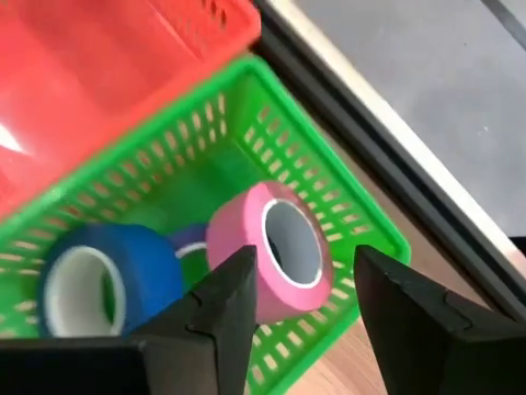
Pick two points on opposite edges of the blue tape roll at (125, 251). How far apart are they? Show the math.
Actual size ≈ 5.8 cm
Edge pixels: (41, 280), (183, 280)
Size in pixels = 183 - 41 = 142 px
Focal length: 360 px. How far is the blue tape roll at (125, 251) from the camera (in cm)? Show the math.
Depth = focal length · actual size / size in pixels = 360 · 5.8 / 142 = 14.7 cm
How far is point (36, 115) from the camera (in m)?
0.181
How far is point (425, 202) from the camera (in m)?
0.201
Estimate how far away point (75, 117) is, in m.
0.185
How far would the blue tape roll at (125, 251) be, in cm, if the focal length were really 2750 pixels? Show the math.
Depth = focal length · actual size / size in pixels = 2750 · 5.8 / 142 = 112.3 cm
